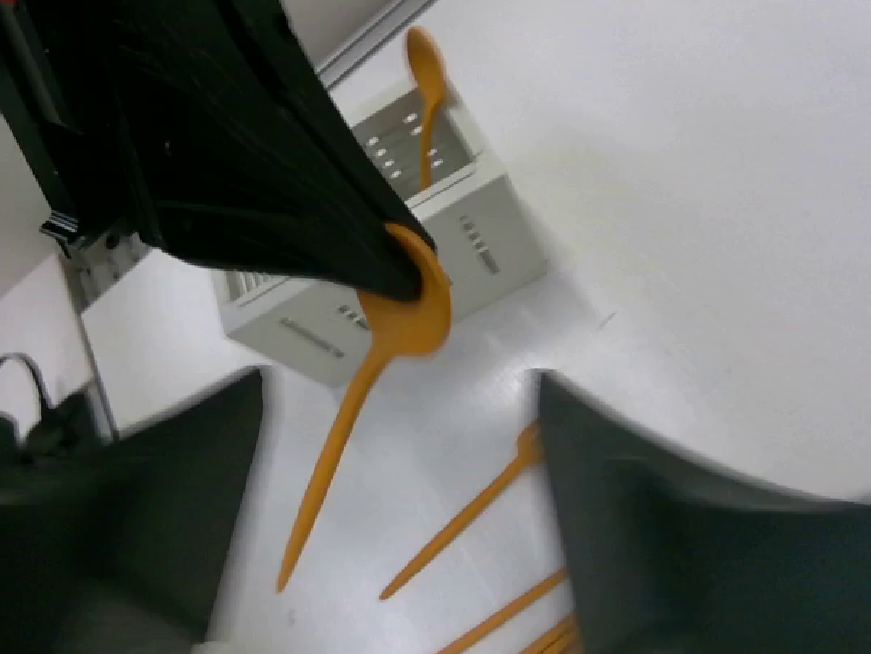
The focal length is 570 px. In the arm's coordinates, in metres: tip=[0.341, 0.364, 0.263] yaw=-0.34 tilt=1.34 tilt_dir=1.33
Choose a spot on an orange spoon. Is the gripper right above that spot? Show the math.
Orange spoon: pixel (413, 329)
Going straight down, the gripper lands at: (556, 497)
Offset right in the picture: about -0.004 m
Offset up in the picture: about 0.024 m
Picture right, in the arm's axes = (cos(yaw), sin(yaw)) = (cos(-0.34), sin(-0.34)) = (0.943, -0.333)
Picture up, in the arm's axes = (-sin(yaw), cos(yaw)) = (0.333, 0.943)
Move = offset right * picture right + offset up * picture up = -0.004 * (0.943, -0.333) + 0.024 * (0.333, 0.943) = (0.004, 0.024) m
New position = tip + move = (0.341, 0.364) + (0.004, 0.024) = (0.345, 0.388) m
Distance to move = sqrt(0.004^2 + 0.024^2) = 0.024 m
Lined up (within 0.02 m)? 0.024 >= 0.02, so no
